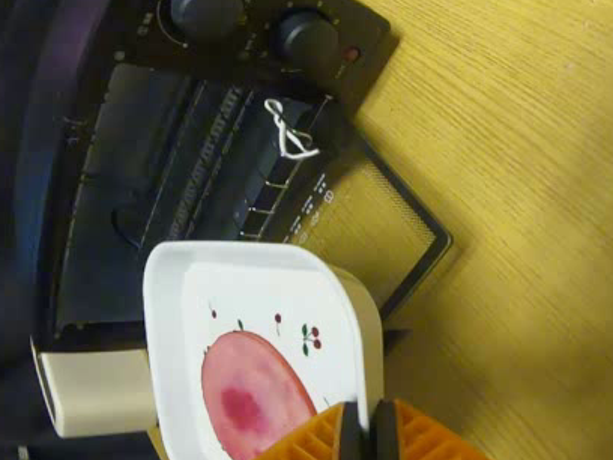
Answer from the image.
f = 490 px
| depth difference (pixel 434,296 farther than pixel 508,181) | 4.3 cm. |
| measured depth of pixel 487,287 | 26.4 cm. |
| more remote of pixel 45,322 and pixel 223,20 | Pixel 45,322. |
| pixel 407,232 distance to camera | 30.7 cm. |
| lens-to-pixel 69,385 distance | 52.2 cm. |
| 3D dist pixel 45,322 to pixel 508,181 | 33.0 cm. |
